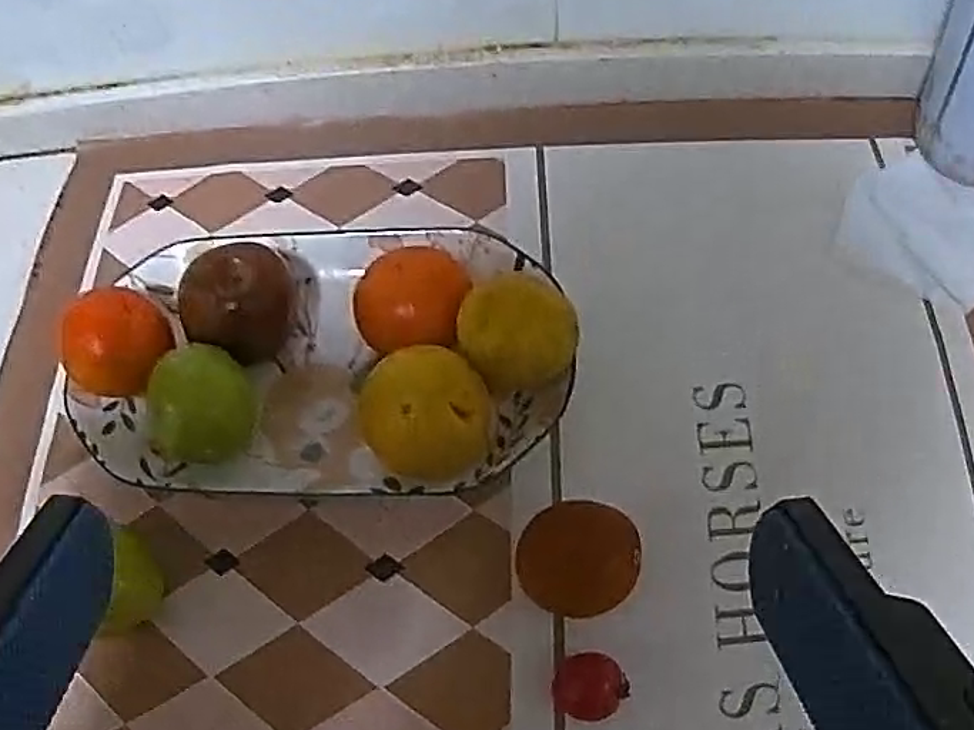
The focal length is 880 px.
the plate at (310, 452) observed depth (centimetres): 45
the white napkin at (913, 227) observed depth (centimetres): 48
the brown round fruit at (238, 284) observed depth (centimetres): 45
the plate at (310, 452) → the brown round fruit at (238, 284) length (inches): 4
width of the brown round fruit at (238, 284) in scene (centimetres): 6
